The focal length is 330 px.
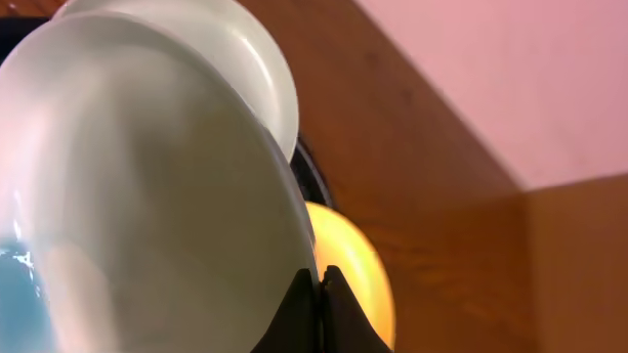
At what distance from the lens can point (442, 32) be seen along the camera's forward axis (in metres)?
0.513

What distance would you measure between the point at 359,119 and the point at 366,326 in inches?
15.28

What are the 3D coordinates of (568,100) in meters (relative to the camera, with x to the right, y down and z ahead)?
(0.435, -0.130, 0.568)

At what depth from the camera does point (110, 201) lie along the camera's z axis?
0.140 meters

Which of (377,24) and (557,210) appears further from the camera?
(557,210)

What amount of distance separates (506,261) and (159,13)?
0.661 meters

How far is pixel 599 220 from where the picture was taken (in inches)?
25.65

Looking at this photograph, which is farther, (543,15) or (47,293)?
(543,15)

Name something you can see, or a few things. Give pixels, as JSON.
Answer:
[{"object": "pale mint plate", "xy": [137, 173]}]

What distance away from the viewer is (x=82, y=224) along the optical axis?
145 millimetres

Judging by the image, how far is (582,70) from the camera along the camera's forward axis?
517 millimetres

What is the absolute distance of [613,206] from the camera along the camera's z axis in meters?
0.650

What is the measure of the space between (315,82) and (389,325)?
0.274 metres

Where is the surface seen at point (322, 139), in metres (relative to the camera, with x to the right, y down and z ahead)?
(0.009, -0.042, 0.380)

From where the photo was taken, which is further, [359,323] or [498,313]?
[498,313]

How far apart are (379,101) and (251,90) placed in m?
0.242

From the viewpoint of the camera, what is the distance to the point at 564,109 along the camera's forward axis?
0.585 m

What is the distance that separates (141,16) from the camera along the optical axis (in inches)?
9.28
